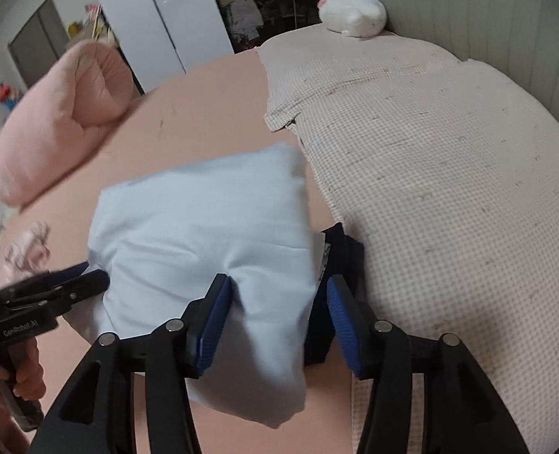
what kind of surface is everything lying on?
a bed with a peach sheet
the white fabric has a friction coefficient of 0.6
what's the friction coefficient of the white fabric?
0.6
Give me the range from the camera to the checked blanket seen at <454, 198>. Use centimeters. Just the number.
16.0
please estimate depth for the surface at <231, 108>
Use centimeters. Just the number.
45.6
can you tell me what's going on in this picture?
a gripper with two dark fingers is reaching toward a bunched-up piece of white fabric, with a hand holding another black device at the left edge.
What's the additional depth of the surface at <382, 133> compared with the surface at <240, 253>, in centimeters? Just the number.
12.4
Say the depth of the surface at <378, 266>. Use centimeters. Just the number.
17.4
